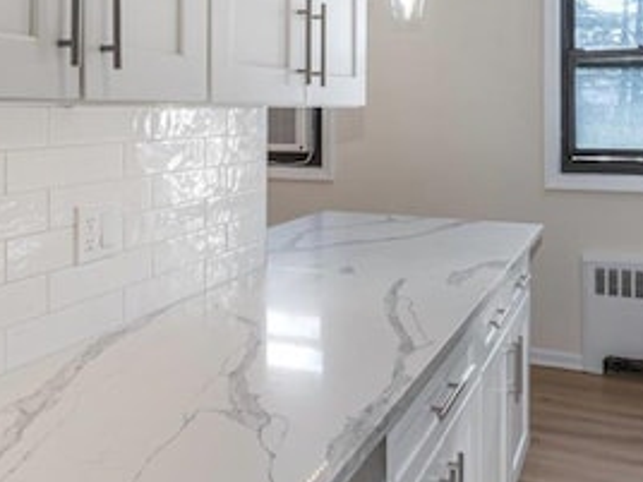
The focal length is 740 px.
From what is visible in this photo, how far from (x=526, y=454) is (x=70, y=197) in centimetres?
229

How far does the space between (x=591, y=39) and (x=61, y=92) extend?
3644mm

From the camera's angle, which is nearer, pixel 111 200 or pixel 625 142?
pixel 111 200

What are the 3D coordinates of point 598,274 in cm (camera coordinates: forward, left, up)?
(397, -148, -16)

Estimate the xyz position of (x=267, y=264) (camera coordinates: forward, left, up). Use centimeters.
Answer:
(219, 16, -6)

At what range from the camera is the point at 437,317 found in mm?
1683

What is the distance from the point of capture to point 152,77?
1.09 m

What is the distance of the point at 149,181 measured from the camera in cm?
162

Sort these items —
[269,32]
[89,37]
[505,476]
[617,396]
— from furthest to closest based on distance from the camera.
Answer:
1. [617,396]
2. [505,476]
3. [269,32]
4. [89,37]

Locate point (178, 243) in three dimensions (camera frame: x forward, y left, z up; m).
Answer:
(1.74, 0.33, 0.00)

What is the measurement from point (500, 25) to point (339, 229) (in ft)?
6.26

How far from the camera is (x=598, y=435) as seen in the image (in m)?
3.30

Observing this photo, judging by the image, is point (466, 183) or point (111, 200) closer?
point (111, 200)

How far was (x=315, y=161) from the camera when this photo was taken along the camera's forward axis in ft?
15.2

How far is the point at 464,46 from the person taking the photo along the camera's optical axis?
13.6 ft

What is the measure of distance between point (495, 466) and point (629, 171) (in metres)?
2.26

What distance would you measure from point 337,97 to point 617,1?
2.75 m

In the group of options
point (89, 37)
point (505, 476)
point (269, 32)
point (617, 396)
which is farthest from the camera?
point (617, 396)

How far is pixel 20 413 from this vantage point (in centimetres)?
114

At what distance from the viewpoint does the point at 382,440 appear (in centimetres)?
120

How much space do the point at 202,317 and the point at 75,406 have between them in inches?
19.4

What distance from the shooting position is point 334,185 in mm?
4604

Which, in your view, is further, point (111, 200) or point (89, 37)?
point (111, 200)
